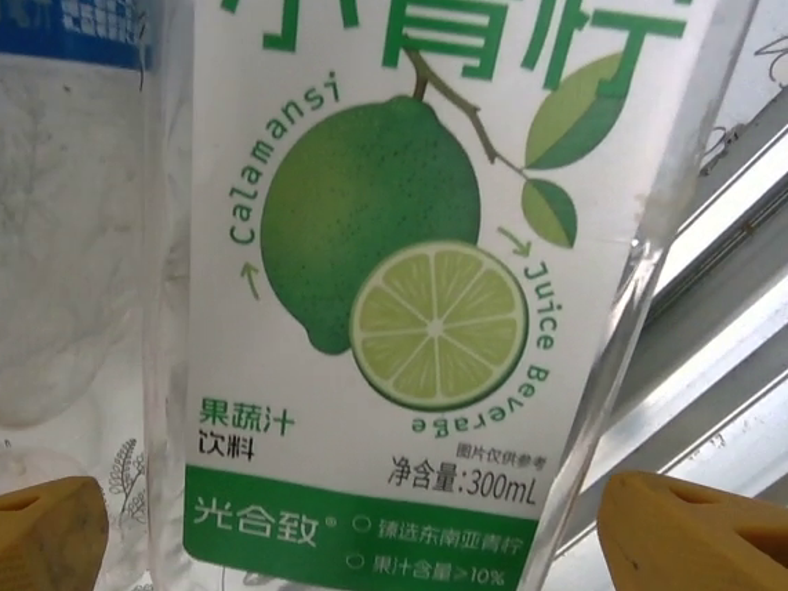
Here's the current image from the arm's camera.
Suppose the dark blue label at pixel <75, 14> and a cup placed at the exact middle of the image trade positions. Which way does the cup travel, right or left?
left
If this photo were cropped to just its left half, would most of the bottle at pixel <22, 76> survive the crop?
yes
